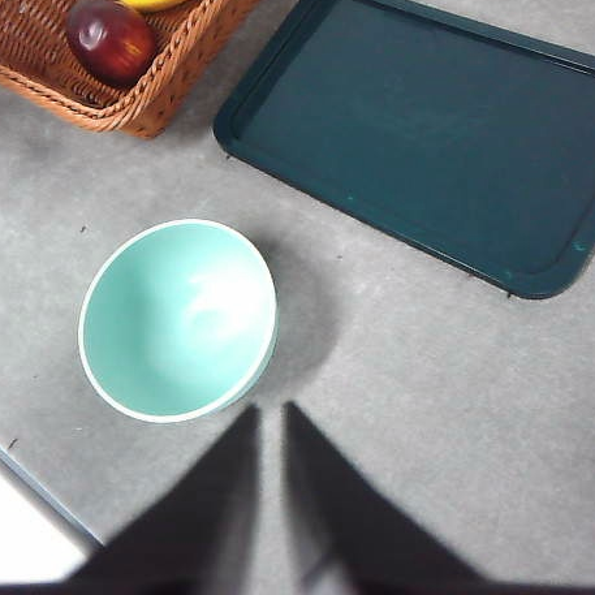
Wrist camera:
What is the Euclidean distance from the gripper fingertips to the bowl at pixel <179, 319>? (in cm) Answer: 27.0 cm
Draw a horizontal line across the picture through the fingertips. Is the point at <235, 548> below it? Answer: yes
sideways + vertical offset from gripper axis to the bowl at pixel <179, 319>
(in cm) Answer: 6.0 cm left, 9.2 cm down
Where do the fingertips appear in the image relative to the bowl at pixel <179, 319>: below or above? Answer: below
